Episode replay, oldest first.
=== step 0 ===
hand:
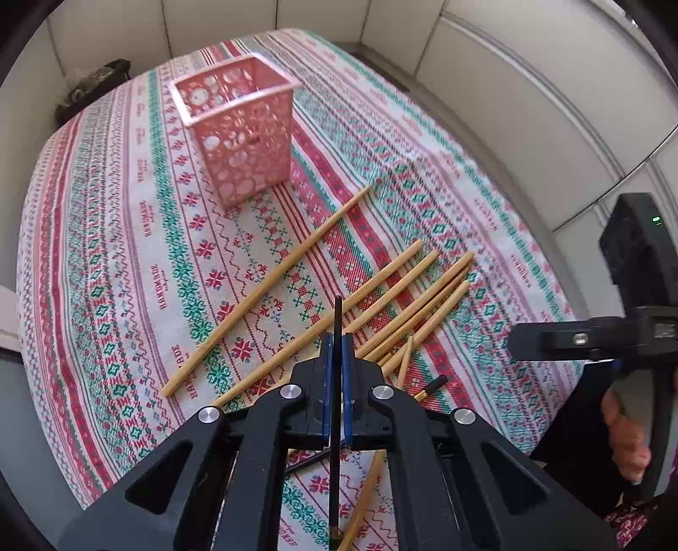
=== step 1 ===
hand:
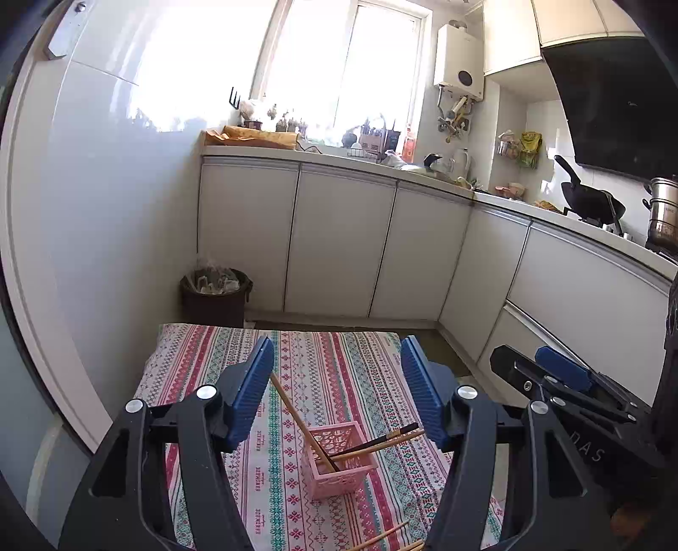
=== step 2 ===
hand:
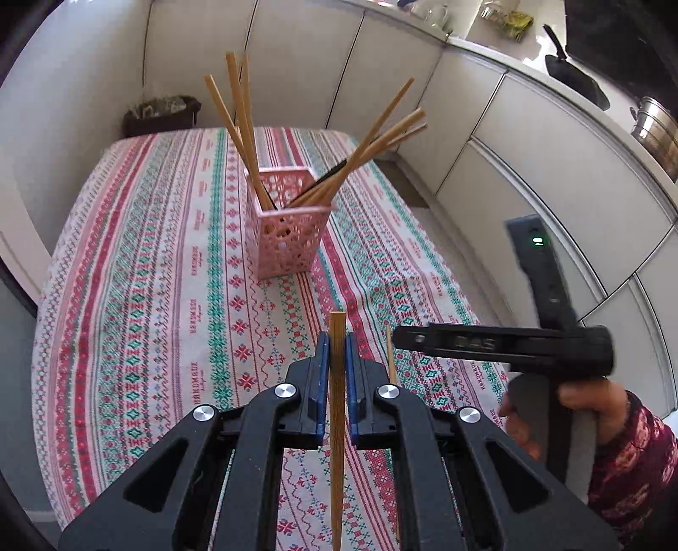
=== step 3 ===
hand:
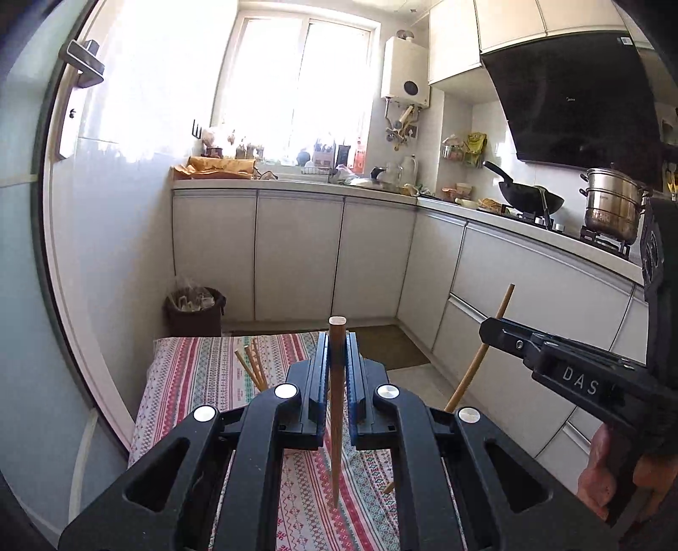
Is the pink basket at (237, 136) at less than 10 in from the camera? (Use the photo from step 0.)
yep
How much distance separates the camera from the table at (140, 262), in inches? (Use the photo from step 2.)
The camera is 9.6 in from the table at (140, 262).
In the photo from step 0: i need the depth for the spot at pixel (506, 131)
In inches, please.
Approximately 22.9 in.
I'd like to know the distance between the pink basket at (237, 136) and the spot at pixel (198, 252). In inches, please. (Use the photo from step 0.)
Around 3.9 in.
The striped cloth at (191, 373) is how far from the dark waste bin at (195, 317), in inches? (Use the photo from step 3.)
Somewhere around 15.6 in.
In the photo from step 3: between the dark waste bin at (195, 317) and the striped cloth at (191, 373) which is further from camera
The dark waste bin, by depth.
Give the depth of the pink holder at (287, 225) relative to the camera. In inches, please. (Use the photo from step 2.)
About 9.2 in from the camera.
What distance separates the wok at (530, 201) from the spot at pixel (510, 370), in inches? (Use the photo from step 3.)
About 25.7 in, straight-line.
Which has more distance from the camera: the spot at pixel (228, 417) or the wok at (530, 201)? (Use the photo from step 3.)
The wok at (530, 201) is more distant.
